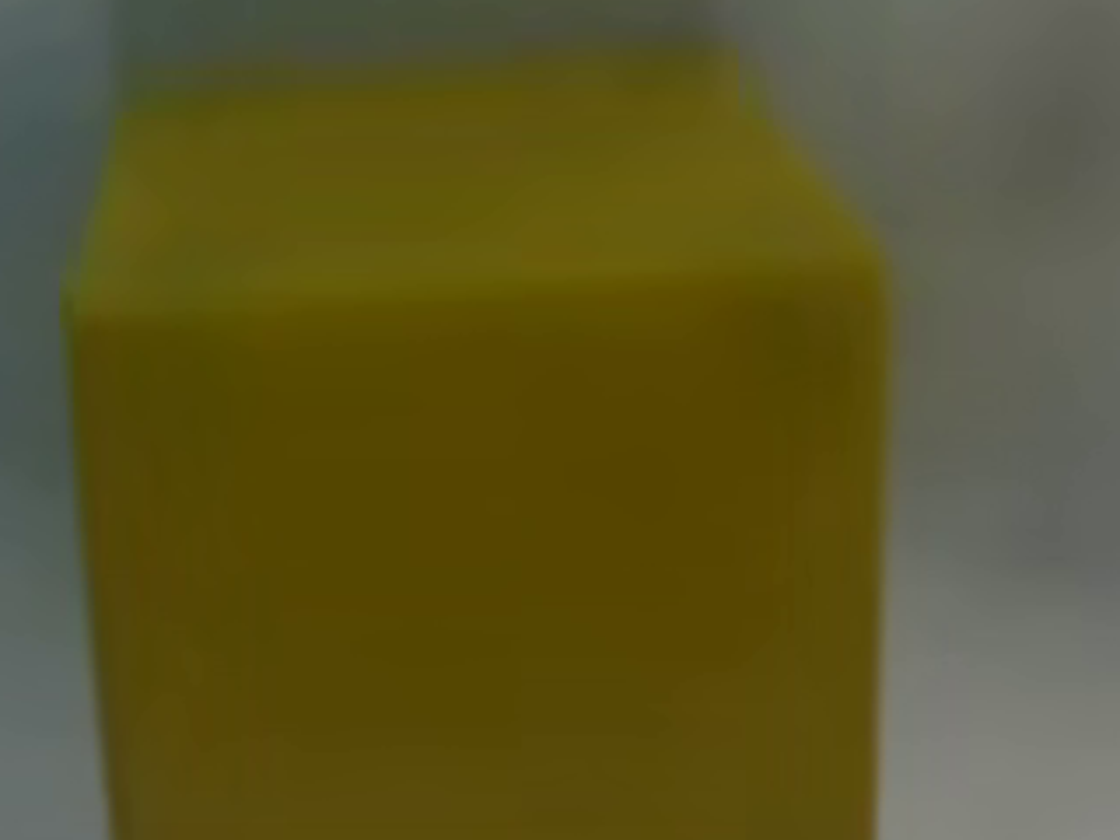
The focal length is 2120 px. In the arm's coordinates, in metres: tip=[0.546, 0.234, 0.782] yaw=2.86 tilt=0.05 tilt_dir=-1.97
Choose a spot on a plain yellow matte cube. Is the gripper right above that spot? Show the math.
Plain yellow matte cube: at (474, 526)
Going straight down, the gripper lands at: (375, 775)
Gap right in the picture ≈ 0.004 m
Gap up in the picture ≈ 0.021 m
Picture right, in the arm's axes = (cos(yaw), sin(yaw)) = (cos(2.86), sin(2.86)) = (-0.961, 0.278)
Picture up, in the arm's axes = (-sin(yaw), cos(yaw)) = (-0.278, -0.961)
Move = gap right · picture right + gap up · picture up = 0.004 · (-0.961, 0.278) + 0.021 · (-0.278, -0.961) = (-0.010, -0.019) m
Goal = tip + move = (0.546, 0.234) + (-0.010, -0.019) = (0.536, 0.215) m
Length of the move = √((-0.010)² + (-0.019)²) = 0.021 m
Lined up (within 0.02 m)? 0.021 ≥ 0.02, so no
